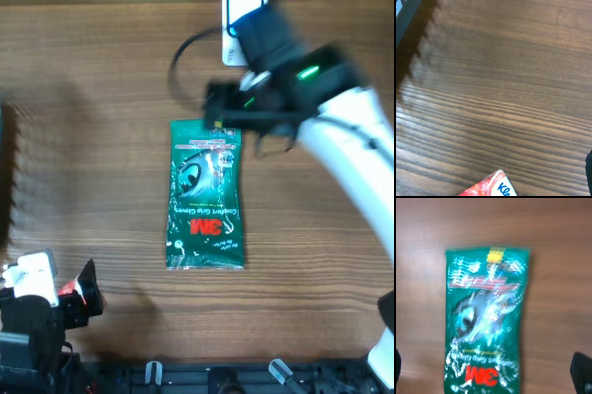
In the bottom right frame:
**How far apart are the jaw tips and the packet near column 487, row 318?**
approx 195 millimeters

